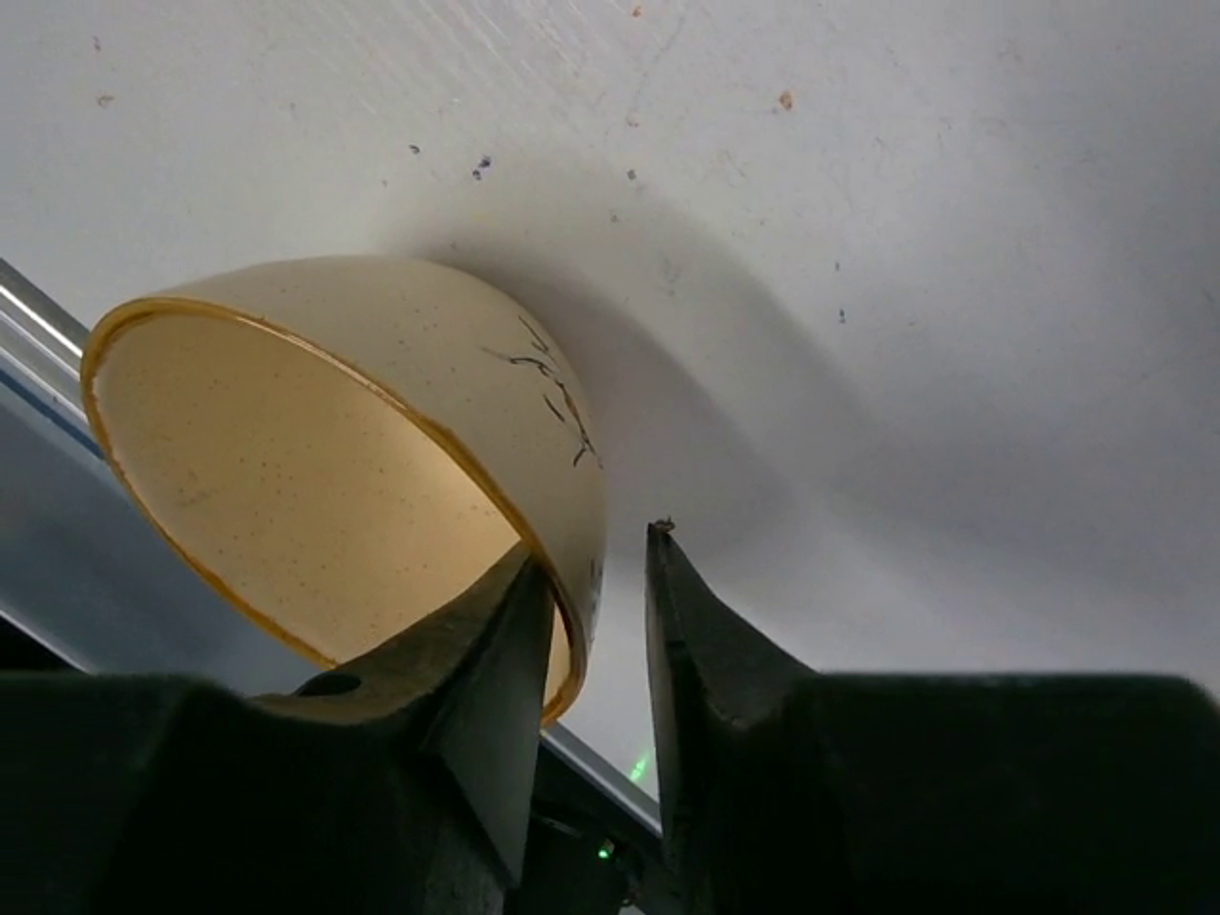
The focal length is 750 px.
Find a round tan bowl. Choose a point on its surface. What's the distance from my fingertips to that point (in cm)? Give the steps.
Where the fingertips would meet: at (597, 547), depth: about 14.9 cm
Round tan bowl: at (340, 429), depth: about 19.1 cm
Forward = object depth - fingertip depth = 19.1 - 14.9 = 4.2 cm
Right of the fingertips: about -6.7 cm
Down from the fingertips: about -2.5 cm
Straight-line distance = sqrt(forward^2 + right^2 + down^2) = sqrt(4.2^2 + (-6.7)^2 + (-2.5)^2) = 8.3 cm
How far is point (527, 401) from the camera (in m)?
0.13
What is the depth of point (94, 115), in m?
0.19
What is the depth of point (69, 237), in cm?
22.9
